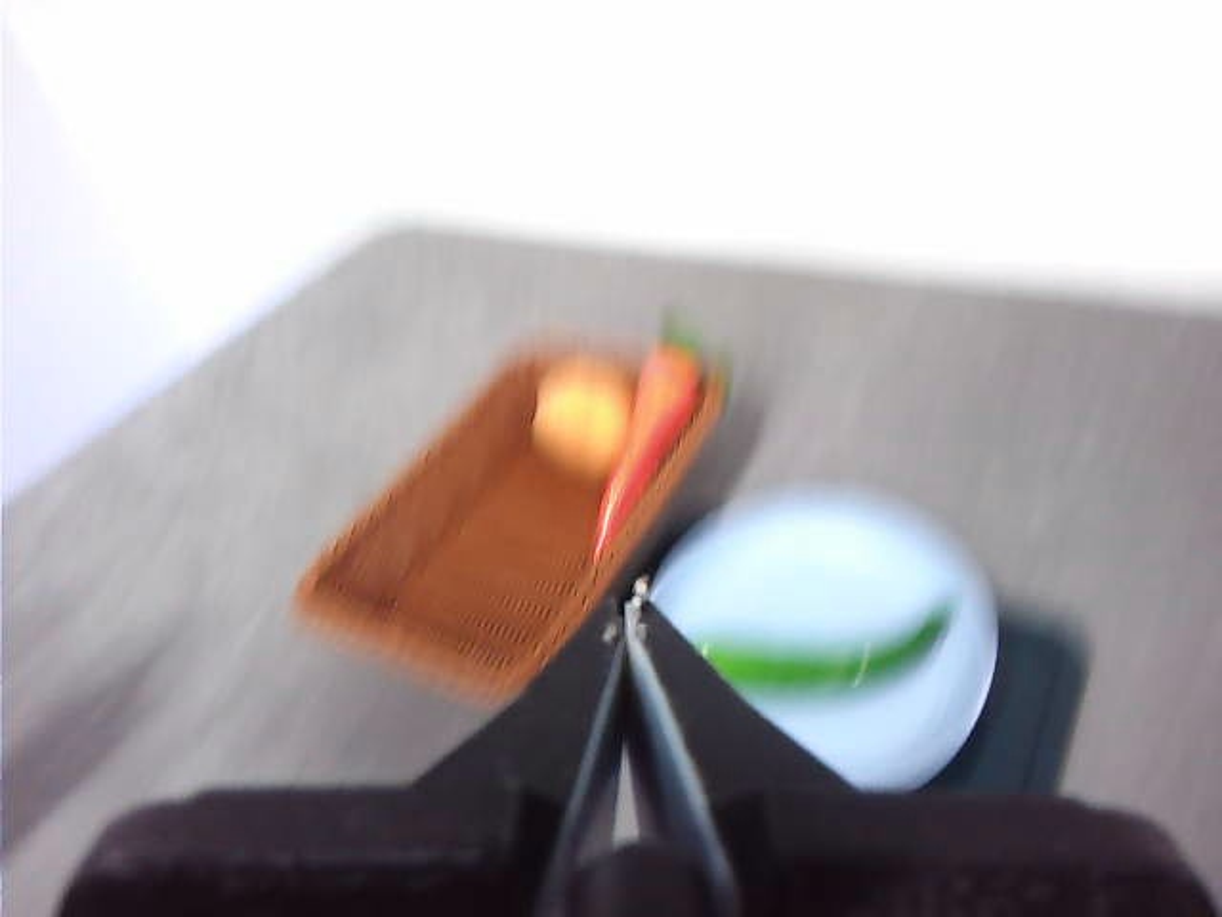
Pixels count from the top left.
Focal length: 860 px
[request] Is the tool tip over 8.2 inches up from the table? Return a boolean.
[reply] True.
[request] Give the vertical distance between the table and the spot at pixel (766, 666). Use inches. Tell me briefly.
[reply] It's 0.8 inches up.
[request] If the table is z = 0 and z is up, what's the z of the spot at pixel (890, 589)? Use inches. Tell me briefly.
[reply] Its height is 0.6 inches.
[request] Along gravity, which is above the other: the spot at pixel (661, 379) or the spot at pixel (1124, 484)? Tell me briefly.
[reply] It's the spot at pixel (661, 379).
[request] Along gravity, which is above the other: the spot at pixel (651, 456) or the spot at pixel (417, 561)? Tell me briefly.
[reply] The spot at pixel (651, 456) is higher.
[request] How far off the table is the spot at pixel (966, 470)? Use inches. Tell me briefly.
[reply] Its height is 0.0 inches.
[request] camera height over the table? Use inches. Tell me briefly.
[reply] The camera is at 17.5 inches.
